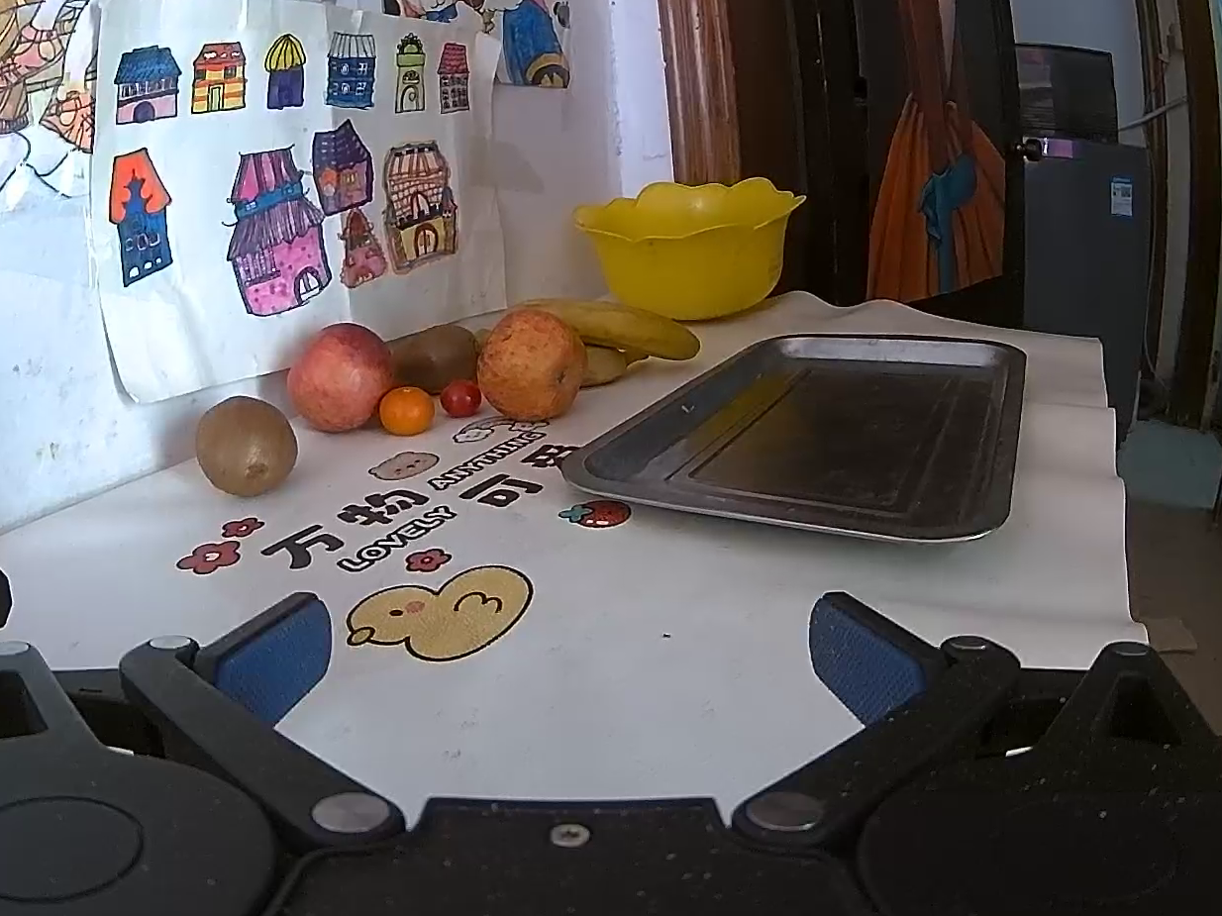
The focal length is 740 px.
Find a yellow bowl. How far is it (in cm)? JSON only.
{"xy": [691, 250], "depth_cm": 60.0}
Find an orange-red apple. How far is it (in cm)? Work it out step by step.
Position in the image: (530, 363)
Endpoints: (498, 410), (566, 320)
Span in pixels = √((566 − 498)² + (410 − 320)²) = 113 px
Actual span ≈ 6.7 cm
Depth = focal length × actual span / span in pixels = 740 × 6.7 / 113 = 43.9 cm
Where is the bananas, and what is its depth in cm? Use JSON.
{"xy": [622, 329], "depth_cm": 49.8}
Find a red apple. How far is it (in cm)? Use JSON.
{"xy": [342, 376], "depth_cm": 43.4}
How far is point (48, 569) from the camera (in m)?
0.291
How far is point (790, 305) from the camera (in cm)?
70.1
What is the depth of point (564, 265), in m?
0.744
